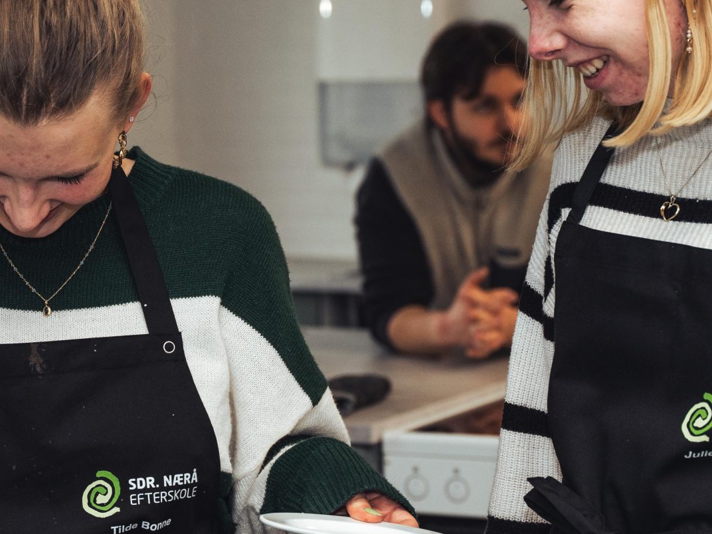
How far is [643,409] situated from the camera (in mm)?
1621

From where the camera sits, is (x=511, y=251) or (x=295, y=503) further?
(x=511, y=251)

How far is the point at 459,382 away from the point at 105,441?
1.79 meters

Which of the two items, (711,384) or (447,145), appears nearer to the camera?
(711,384)

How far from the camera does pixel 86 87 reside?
1.57 m

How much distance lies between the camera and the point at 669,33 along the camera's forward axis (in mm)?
1538

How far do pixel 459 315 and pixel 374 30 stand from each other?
7.27 ft

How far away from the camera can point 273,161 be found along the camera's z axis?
6175mm

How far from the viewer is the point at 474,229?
12.2ft

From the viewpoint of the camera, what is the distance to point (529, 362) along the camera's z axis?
1.76 meters

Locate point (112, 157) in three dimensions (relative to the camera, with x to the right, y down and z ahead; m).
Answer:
(-0.21, -0.10, 1.64)

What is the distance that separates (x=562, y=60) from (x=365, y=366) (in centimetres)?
203

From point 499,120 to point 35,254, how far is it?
1.95 m

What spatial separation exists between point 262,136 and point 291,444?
4496 mm

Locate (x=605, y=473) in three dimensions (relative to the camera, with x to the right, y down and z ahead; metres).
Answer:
(0.22, 0.18, 1.64)

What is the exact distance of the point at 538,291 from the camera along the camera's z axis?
177 centimetres

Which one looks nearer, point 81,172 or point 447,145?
point 81,172

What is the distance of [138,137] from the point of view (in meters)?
6.00

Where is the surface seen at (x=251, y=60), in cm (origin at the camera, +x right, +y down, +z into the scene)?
(-35, -68, 622)

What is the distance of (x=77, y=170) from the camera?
159cm

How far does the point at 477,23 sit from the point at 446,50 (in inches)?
5.0
